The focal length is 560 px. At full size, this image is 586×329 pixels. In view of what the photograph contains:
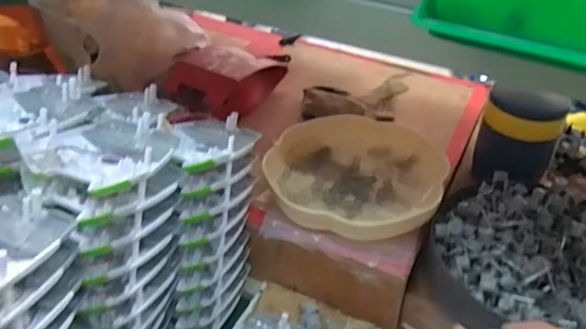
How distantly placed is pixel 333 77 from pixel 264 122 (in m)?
0.144

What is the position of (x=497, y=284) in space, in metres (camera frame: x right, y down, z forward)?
(0.191, 0.112, 0.519)

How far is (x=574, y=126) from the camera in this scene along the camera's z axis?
784 millimetres

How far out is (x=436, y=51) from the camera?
1.031 m

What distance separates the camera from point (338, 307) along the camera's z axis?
605mm

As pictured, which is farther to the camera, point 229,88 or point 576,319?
point 229,88

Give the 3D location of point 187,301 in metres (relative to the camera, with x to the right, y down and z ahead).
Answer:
(-0.102, 0.133, 0.541)

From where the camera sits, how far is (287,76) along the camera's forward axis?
0.825 metres

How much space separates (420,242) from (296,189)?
145 millimetres

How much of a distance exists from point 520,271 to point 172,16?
0.557 metres

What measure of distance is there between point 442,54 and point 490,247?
560 millimetres

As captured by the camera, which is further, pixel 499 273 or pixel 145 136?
pixel 499 273

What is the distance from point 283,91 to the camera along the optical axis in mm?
805

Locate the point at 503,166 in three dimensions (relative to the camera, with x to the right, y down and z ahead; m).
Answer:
(0.260, 0.002, 0.686)

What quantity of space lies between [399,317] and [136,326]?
10.59 inches

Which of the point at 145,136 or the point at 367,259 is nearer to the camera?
the point at 145,136

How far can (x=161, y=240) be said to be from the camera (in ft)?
1.499

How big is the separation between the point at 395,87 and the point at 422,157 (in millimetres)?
195

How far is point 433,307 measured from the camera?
0.552m

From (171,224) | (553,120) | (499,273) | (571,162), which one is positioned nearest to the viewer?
(171,224)

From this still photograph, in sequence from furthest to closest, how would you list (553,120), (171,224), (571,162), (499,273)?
(571,162), (553,120), (499,273), (171,224)

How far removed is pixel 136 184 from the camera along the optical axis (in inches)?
15.67

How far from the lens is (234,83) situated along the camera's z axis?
708 mm
